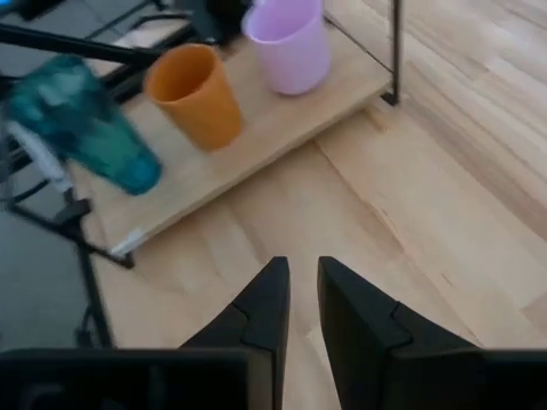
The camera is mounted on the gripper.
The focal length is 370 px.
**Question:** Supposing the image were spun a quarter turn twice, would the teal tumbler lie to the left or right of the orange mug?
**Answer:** Right

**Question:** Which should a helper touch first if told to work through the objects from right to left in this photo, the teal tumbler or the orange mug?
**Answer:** The orange mug

